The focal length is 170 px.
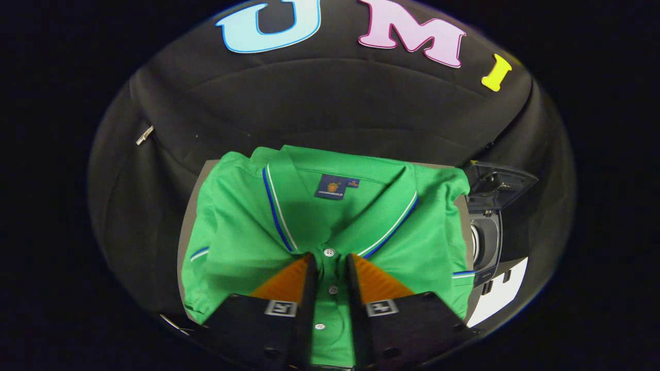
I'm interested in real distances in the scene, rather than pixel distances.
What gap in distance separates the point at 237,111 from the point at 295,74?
11.42 inches

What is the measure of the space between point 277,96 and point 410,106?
1.707ft

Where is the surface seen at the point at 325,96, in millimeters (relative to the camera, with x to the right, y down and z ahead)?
(-33, -381, 516)

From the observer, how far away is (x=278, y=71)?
38.0 centimetres

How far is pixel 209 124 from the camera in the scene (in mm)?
531

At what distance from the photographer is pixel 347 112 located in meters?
0.60

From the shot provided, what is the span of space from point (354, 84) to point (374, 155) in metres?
0.47

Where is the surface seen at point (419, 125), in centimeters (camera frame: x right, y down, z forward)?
(39.6, -33.1, 64.5)

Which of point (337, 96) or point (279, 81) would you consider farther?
point (337, 96)

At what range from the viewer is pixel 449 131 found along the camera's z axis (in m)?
0.65

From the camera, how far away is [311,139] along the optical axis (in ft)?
2.42

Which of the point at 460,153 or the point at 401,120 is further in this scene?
the point at 460,153

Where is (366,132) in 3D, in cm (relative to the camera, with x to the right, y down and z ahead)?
(14.3, -29.1, 70.5)

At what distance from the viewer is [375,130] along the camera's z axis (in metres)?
0.69

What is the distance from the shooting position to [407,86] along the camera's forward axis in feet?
1.49

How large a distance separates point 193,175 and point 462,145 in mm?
1694

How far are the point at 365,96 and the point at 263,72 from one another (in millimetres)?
382

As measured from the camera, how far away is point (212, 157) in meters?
0.76

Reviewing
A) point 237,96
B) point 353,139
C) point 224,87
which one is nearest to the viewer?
point 224,87

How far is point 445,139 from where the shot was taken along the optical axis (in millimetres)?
708

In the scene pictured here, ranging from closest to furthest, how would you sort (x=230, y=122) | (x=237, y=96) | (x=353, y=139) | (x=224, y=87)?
(x=224, y=87) < (x=237, y=96) < (x=230, y=122) < (x=353, y=139)

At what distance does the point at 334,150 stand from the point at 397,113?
378mm

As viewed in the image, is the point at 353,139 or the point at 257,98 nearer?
the point at 257,98
